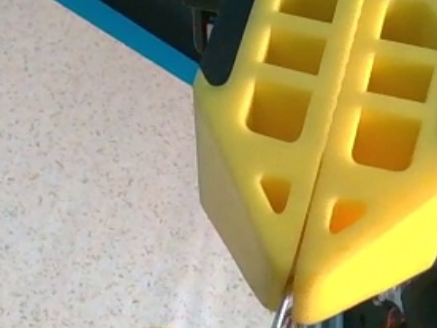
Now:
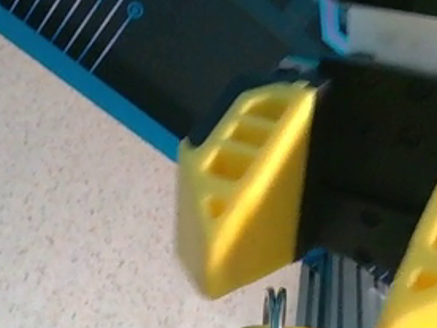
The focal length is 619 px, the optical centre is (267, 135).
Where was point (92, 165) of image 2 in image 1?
[94, 86]
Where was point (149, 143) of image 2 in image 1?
[149, 58]
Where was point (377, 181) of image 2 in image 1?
moved
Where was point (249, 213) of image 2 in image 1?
moved
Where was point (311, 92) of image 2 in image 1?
moved
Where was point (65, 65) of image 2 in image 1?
out of view
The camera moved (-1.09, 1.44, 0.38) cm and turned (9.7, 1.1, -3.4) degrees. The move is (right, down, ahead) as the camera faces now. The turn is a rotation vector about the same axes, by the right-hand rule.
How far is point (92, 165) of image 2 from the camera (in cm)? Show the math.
Same point in image 1: (94, 86)
Lens distortion: small
Without the rotation = (94, 86) rotated by (-9.7, -1.1, 3.4) degrees = (81, 180)
Shift in y = 180 − 165 = 15 px
Pixels from centre = 180 − 135 = 45 px
Depth = (focal length × move down − pixels from centre × move ahead) / shift = (619 × 1.44 − 45 × 0.38) / 15 = (891.36 − 17.1) / 15 = 874.26 / 15 = 58.3 cm
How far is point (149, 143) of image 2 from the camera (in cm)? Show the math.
Same point in image 1: (149, 58)
Lens distortion: small
Without the rotation = (149, 58) rotated by (-9.7, -1.1, 3.4) degrees = (139, 156)
Shift in y = 156 − 143 = 13 px
Pixels from centre = 156 − 135 = 21 px
Depth = (focal length × move down − pixels from centre × move ahead) / shift = (619 × 1.44 − 21 × 0.38) / 13 = (891.36 − 7.98) / 13 = 883.38 / 13 = 68.0 cm
